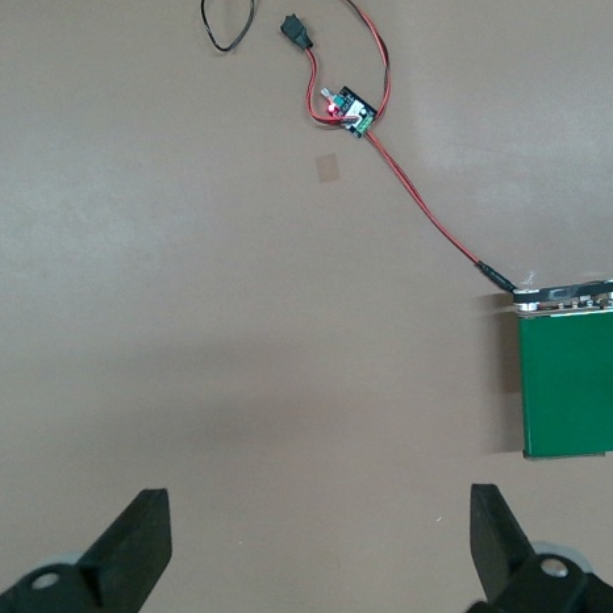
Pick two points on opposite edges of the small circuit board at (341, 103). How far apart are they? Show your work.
Physical size ~ 6.3 cm
Opposite edges: (324, 90), (368, 125)
Size in the image = sqrt((368 - 324)**2 + (125 - 90)**2) = 56 px
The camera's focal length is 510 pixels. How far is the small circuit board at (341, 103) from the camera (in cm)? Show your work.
Distance from the camera = focal length * physical size / size in the image = 510 * 6.3 / 56 = 57.4 cm
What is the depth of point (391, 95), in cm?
56.0
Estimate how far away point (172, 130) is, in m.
0.577
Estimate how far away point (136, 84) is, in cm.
57.2
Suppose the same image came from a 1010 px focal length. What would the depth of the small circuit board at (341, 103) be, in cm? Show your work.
Distance from the camera = focal length * physical size / size in the image = 1010 * 6.3 / 56 = 113.6 cm
